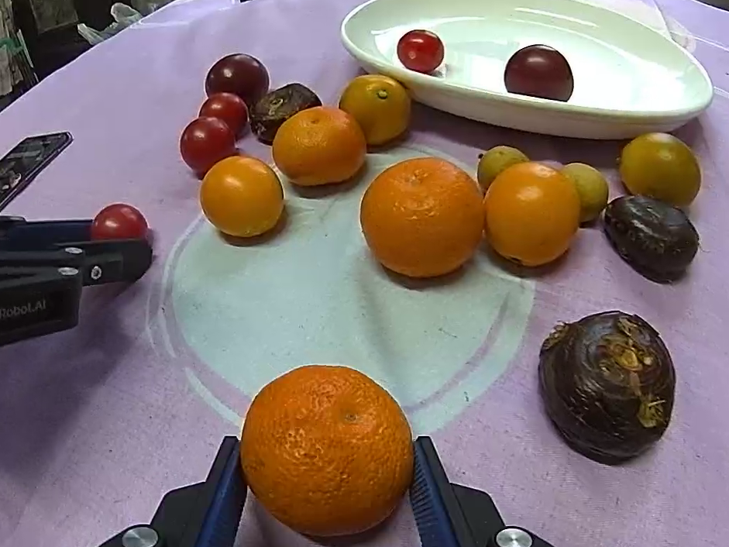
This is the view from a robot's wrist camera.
[INFO] required jaw opening for the orange fruit seen at (324, 438): 0.042 metres
[INFO] deeper object, the orange fruit seen at (324, 438) vs the white oval plate: The white oval plate
[INFO] straight-line distance the white oval plate seen at (637, 82) to the orange fruit seen at (324, 438): 0.325 metres
